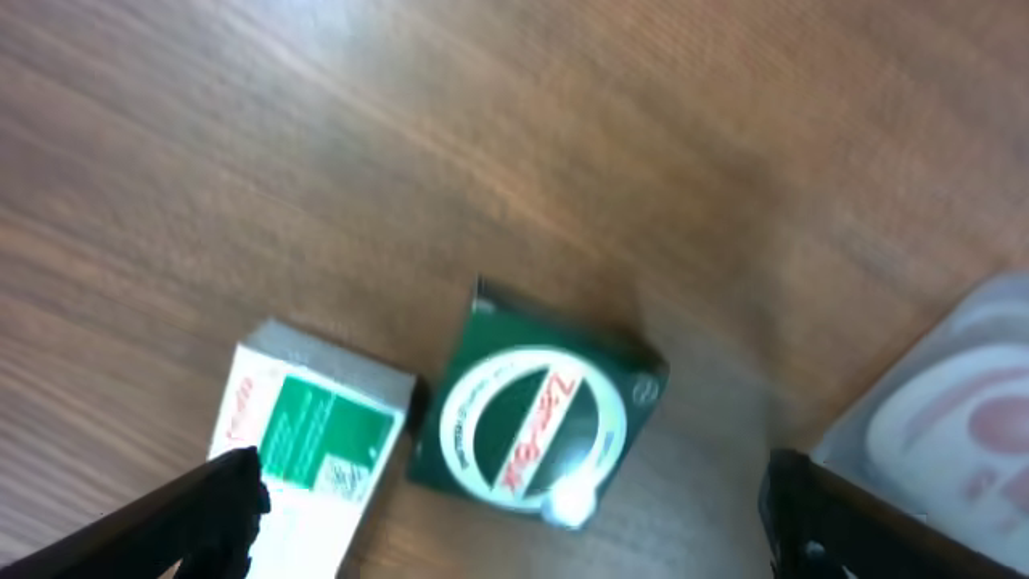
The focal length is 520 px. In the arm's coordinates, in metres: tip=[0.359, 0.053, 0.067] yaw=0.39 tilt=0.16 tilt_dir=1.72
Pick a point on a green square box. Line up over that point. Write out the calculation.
Green square box: at (536, 422)
Where the gripper would land: (504, 353)
Error right in the image ~ 0.009 m
Error up in the image ~ -0.022 m
Image right, in the arm's axes = (cos(yaw), sin(yaw)) = (cos(0.39), sin(0.39)) = (0.925, 0.380)
Image up, in the arm's axes = (-sin(yaw), cos(yaw)) = (-0.380, 0.925)
Move = error right * image right + error up * image up = 0.009 * (0.925, 0.380) + (-0.022) * (-0.380, 0.925) = (0.017, -0.017) m
New position = tip + move = (0.359, 0.053) + (0.017, -0.017) = (0.376, 0.036) m
Distance to move = sqrt(0.017**2 + (-0.017)**2) = 0.024 m
Lined up to begin with (within 0.02 m)? 0.024 >= 0.02, so no
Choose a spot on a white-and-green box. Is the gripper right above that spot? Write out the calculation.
White-and-green box: at (309, 435)
Where the gripper would land: (504, 353)
Error right in the image ~ -0.057 m
Error up in the image ~ -0.026 m
Image right, in the arm's axes = (cos(yaw), sin(yaw)) = (cos(0.39), sin(0.39)) = (0.925, 0.380)
Image up, in the arm's axes = (-sin(yaw), cos(yaw)) = (-0.380, 0.925)
Move = error right * image right + error up * image up = -0.057 * (0.925, 0.380) + (-0.026) * (-0.380, 0.925) = (-0.043, -0.046) m
New position = tip + move = (0.359, 0.053) + (-0.043, -0.046) = (0.316, 0.007) m
Distance to move = sqrt((-0.043)**2 + (-0.046)**2) = 0.063 m
Lined up (within 0.02 m)? 0.063 >= 0.02, so no
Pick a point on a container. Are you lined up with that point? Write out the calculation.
Container: at (949, 435)
Where the gripper would land: (504, 353)
Error right in the image ~ 0.130 m
Error up in the image ~ -0.024 m
Image right, in the arm's axes = (cos(yaw), sin(yaw)) = (cos(0.39), sin(0.39)) = (0.925, 0.380)
Image up, in the arm's axes = (-sin(yaw), cos(yaw)) = (-0.380, 0.925)
Move = error right * image right + error up * image up = 0.130 * (0.925, 0.380) + (-0.024) * (-0.380, 0.925) = (0.129, 0.027) m
New position = tip + move = (0.359, 0.053) + (0.129, 0.027) = (0.488, 0.080) m
Distance to move = sqrt(0.129**2 + 0.027**2) = 0.132 m
Lined up (within 0.02 m)? 0.132 >= 0.02, so no
